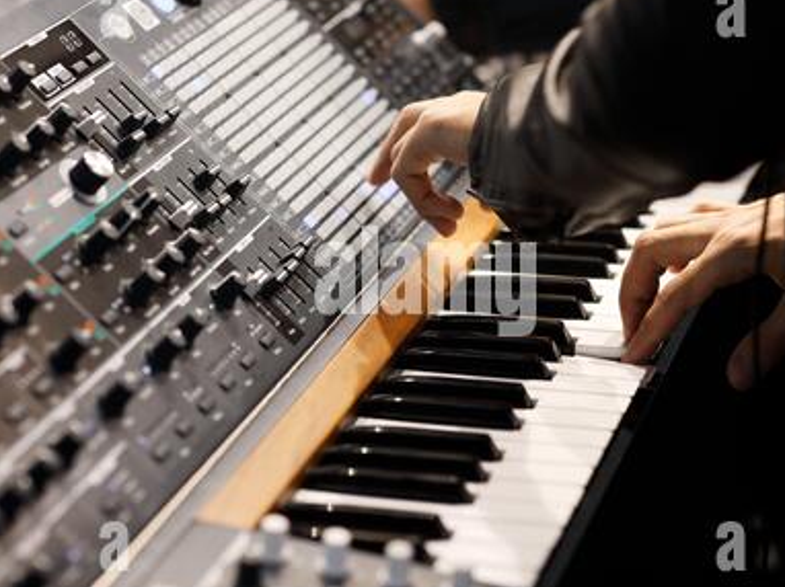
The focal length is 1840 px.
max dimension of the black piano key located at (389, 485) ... 9 cm
